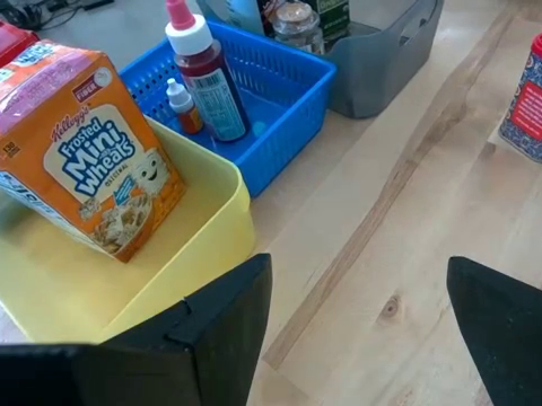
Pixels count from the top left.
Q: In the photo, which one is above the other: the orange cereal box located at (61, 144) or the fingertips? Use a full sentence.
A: The orange cereal box located at (61, 144) appears above the fingertips in the photo.
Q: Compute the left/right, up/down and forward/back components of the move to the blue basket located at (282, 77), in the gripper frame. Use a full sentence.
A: The TCP reaches the blue basket located at (282, 77) after a tool-frame translation of 1.9 inches left, 2.1 inches up and 8.6 inches forward.
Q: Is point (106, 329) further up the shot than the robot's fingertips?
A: No.
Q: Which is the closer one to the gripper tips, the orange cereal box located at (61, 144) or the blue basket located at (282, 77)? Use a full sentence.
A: Between the orange cereal box and the blue basket, my fingertips are closest to the orange cereal box.
